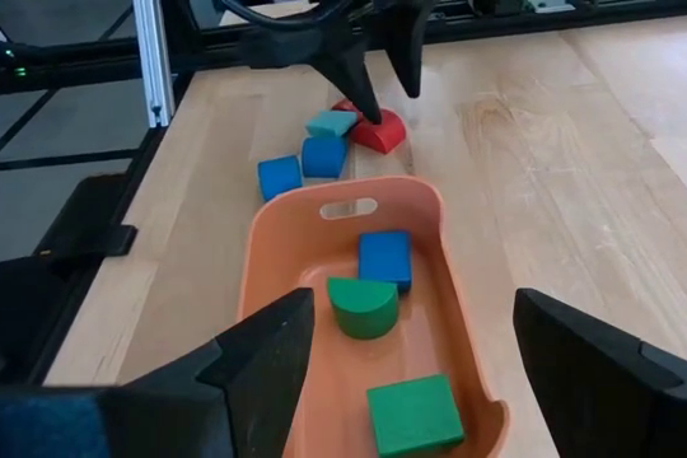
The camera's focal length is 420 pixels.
gripper lateral delta to the light blue block at (331, 122) - left 4.9 cm
sideways and up-down end effector shift to the red block at (382, 138) - left 0.7 cm / up 0.8 cm
left or right from the gripper to the green half-round block at (363, 298) - left
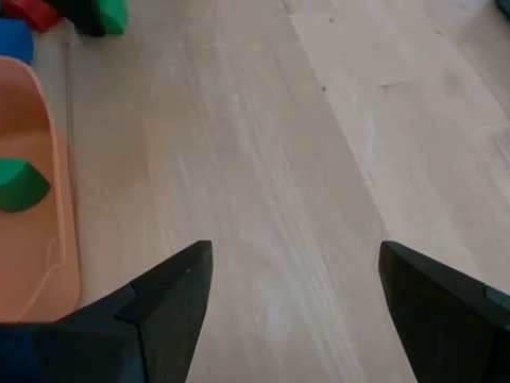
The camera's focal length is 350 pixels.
gripper lateral delta to the green half-round block at (2, 180) - left 15.3 cm
sideways and up-down end effector shift to the red block at (35, 16) - left 19.4 cm / up 9.1 cm
